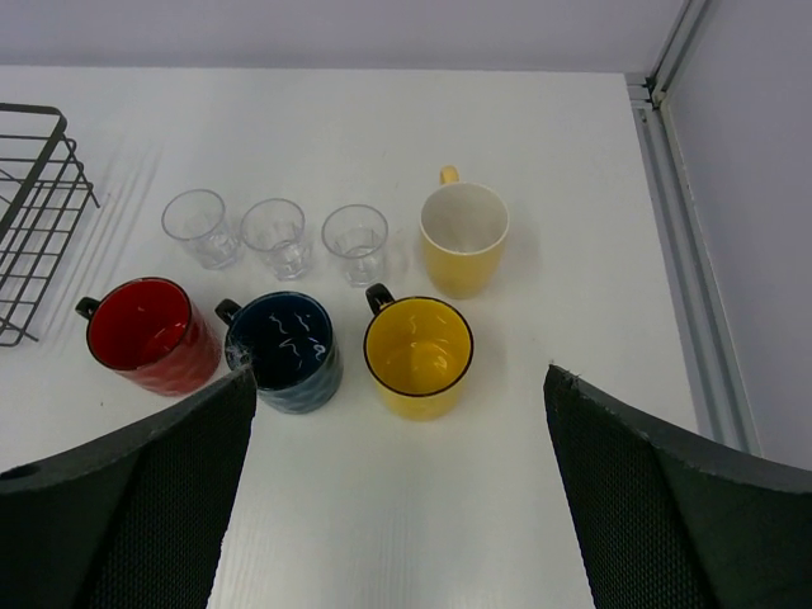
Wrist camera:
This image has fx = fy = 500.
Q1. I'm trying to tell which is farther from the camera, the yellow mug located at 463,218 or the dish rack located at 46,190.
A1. The dish rack

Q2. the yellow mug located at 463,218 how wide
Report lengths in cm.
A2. Around 8.0 cm

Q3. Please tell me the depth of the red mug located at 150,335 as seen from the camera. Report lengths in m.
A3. Around 0.481 m

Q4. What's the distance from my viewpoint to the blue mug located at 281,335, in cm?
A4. Around 45.3 cm

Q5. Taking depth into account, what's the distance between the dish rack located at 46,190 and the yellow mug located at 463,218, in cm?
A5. Around 50.8 cm

